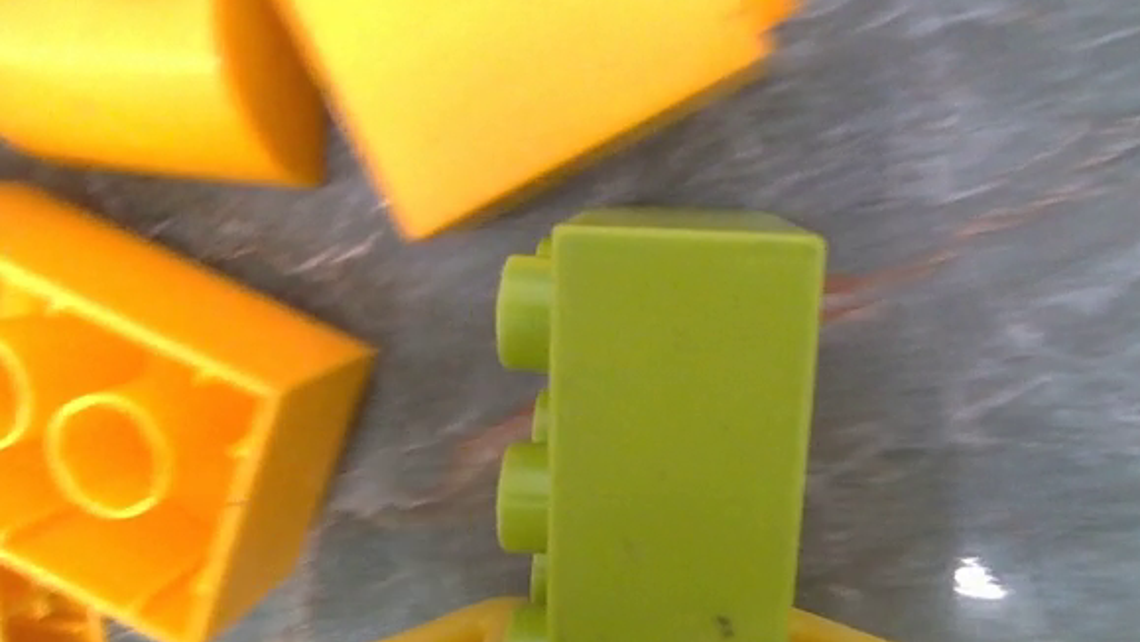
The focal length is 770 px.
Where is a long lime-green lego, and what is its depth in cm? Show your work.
Pixel: (666, 323)
Endpoints: (501, 513), (798, 524)
Apparent span = sqrt((798 - 501)^2 + (524 - 513)^2) = 297 px
Actual span: about 2.4 cm
Depth = focal length * actual span / apparent span = 770 * 2.4 / 297 = 6.2 cm
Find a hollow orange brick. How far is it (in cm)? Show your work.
Pixel: (178, 410)
Endpoints: (49, 586), (197, 266)
Apparent span = sqrt((197 - 49)^2 + (586 - 266)^2) = 353 px
Actual span: about 3.7 cm
Depth = focal length * actual span / apparent span = 770 * 3.7 / 353 = 8.1 cm
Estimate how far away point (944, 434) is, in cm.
8.6
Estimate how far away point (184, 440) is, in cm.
7.7
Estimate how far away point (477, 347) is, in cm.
9.2
